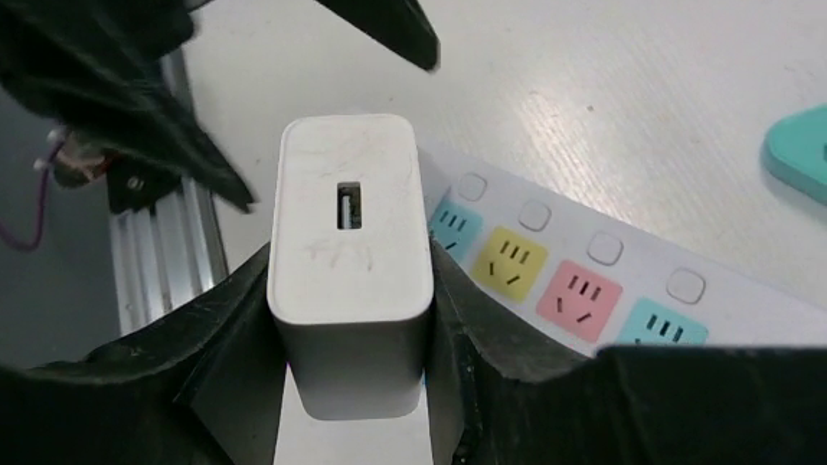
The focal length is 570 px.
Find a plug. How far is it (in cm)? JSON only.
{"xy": [352, 272], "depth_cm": 10.8}
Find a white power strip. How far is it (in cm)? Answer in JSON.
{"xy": [591, 280], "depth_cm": 30.0}
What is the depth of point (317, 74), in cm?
46.9
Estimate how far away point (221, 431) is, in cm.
7.7
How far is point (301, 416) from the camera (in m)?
0.366
